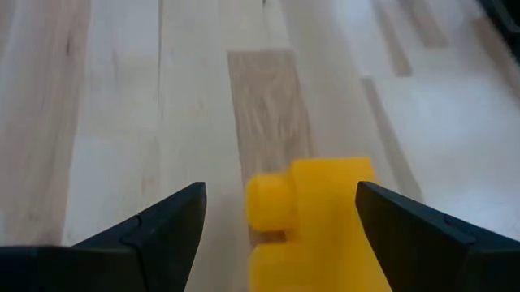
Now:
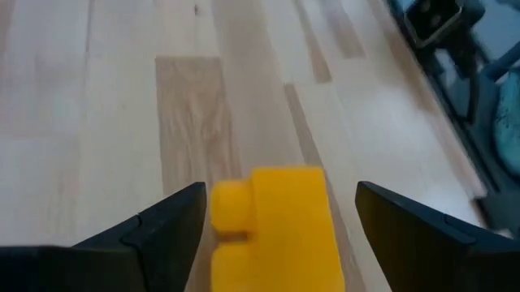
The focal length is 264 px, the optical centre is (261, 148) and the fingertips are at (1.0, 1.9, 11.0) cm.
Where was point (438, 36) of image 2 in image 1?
out of view
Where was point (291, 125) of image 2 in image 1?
[371, 122]
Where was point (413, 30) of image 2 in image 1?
[506, 13]
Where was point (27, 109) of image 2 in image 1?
[108, 108]
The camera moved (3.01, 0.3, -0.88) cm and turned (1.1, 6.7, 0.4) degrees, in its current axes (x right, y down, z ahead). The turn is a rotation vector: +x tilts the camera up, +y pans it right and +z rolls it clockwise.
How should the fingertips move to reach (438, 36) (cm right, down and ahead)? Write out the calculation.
Same point in image 1: out of view, so can't triangulate
Depth ≈ 23.0 cm
Right of the camera ≈ 15.6 cm
Down from the camera ≈ -10.0 cm
Offset = (right, down, depth) - fingertips = (15.6, -10.0, 23.0) - (1.0, 1.9, 11.0) = (14.6, -11.9, 12.0) cm
Between the fingers? no
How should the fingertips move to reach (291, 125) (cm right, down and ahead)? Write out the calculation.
Same point in image 1: (371, 122)
Lens distortion: small
With the camera's turn undone = (371, 122) rotated by (-1.1, -6.7, -0.4) degrees = (336, 127)
Parallax in x = 336 - 291 = 45 px
Pixels from centre = 336 - 261 = 75 px
Depth = (focal length × move right - pixels from centre × move ahead) / parallax = (264 × 3.01 - 75 × (-0.88)) / 45 = (794.64 - (-66)) / 45 = 860.64 / 45 = 19.1 cm
Right of the camera = (x - centre x) × depth / focal length = (291 - 261) × 19.1 / 264 = 2.2 cm
Down from the camera = (y - centre y) × depth / focal length = (125 - 148) × 19.1 / 264 = -1.7 cm
Offset = (right, down, depth) - fingertips = (2.2, -1.7, 19.1) - (1.0, 1.9, 11.0) = (1.2, -3.6, 8.1) cm
Between the fingers? no
